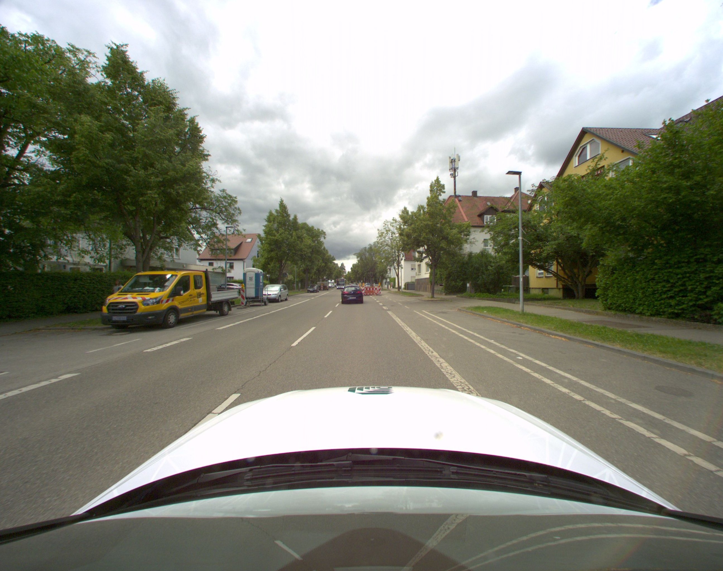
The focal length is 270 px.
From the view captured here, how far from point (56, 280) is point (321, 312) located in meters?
12.2

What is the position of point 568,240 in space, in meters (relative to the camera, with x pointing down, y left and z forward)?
(-2.47, -11.70, 15.71)

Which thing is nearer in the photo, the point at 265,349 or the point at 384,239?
the point at 265,349

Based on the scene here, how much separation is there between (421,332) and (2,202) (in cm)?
1628

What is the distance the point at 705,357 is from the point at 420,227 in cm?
1775

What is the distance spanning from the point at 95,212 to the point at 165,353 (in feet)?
29.2

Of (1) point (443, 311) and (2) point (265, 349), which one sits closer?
(2) point (265, 349)

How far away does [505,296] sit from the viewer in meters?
21.8

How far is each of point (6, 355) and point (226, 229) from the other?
2024 centimetres

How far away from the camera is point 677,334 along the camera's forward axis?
22.6 ft

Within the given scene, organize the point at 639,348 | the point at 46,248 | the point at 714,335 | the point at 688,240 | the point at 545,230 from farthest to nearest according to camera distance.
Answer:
the point at 545,230, the point at 46,248, the point at 688,240, the point at 714,335, the point at 639,348

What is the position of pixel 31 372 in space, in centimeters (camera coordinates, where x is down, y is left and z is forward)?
(162, 622, 502)

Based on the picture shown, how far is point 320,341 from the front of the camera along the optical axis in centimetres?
730

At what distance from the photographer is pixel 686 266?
7934 mm

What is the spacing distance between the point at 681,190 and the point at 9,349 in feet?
57.4

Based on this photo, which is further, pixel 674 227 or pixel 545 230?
pixel 545 230

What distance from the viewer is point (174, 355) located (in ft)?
19.6

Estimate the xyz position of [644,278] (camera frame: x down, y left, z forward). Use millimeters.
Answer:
(-166, -9340, 9087)

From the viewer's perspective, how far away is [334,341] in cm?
726

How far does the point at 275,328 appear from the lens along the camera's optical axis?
9504mm

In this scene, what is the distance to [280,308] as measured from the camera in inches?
716

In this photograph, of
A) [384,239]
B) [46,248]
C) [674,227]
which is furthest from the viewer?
[384,239]

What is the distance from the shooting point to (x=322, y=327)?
957 cm
